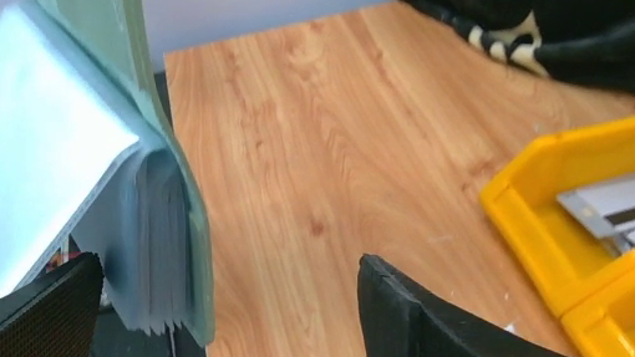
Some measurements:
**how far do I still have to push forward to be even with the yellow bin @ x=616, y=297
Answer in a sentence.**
Along where the gripper points, the separation between its tips and the yellow bin @ x=616, y=297 is 0.088 m.

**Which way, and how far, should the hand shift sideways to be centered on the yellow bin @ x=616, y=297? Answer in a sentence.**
Lining my fingers up with the yellow bin @ x=616, y=297 takes a sideways move of 0.237 m right.

